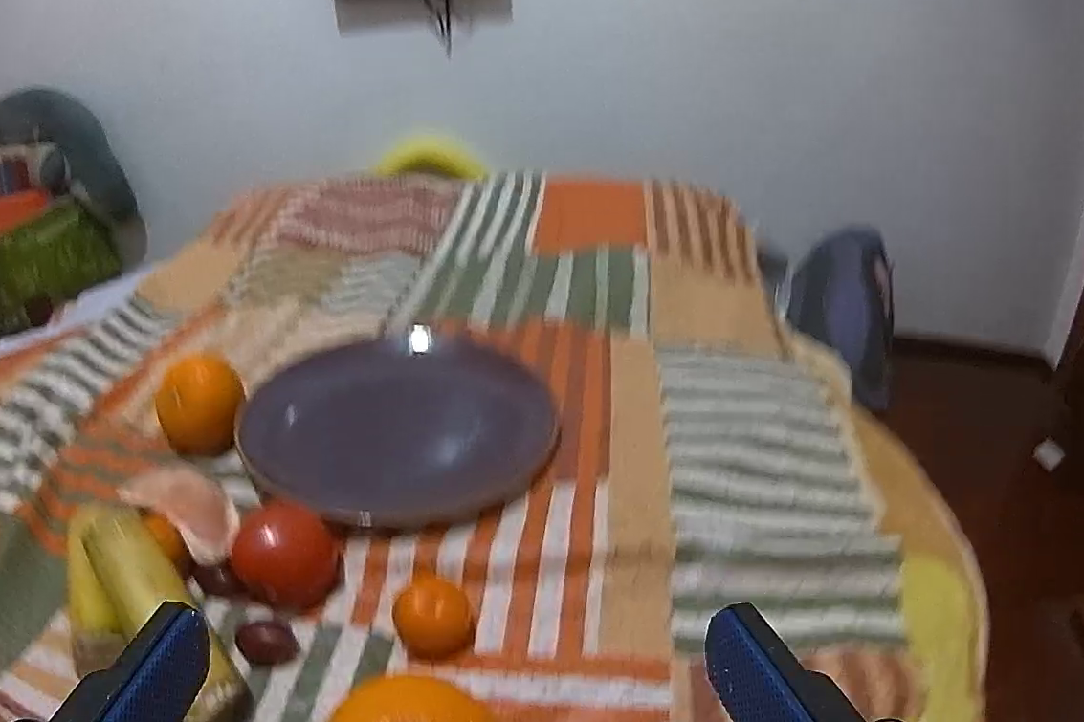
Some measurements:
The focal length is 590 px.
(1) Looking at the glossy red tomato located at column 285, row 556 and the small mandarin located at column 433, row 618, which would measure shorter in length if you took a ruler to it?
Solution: small mandarin
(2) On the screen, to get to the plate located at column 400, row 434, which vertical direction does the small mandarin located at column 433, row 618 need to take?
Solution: up
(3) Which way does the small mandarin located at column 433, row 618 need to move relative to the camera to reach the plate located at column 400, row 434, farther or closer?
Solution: farther
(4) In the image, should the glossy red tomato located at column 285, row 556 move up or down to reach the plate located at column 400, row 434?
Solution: up
